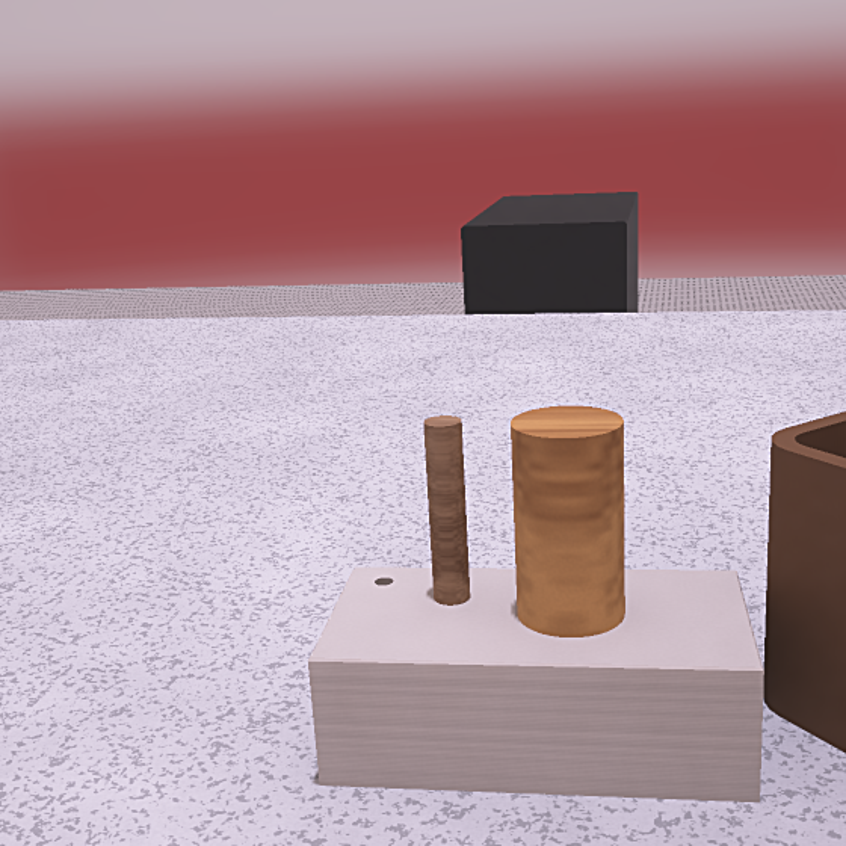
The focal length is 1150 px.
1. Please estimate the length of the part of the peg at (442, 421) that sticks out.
0.042 m
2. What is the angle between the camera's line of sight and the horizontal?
17 degrees
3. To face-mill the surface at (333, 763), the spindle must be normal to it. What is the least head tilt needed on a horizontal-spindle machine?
0 degrees
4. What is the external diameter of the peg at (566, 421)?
0.023 m
